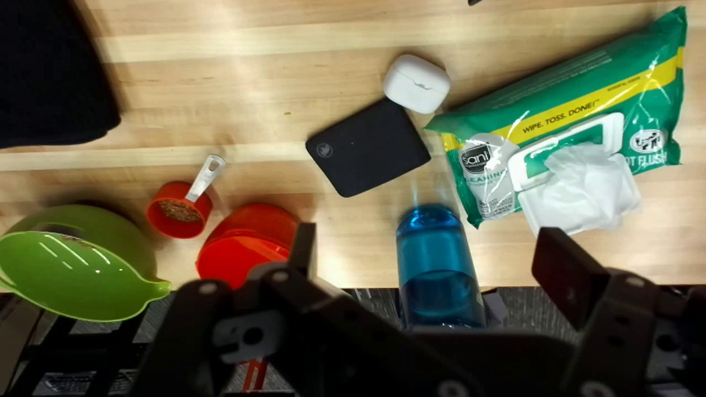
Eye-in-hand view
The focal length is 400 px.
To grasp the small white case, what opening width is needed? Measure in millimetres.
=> 63 mm.
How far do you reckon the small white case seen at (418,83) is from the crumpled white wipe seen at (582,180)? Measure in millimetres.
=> 187 mm.
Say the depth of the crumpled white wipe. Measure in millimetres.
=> 396 mm.
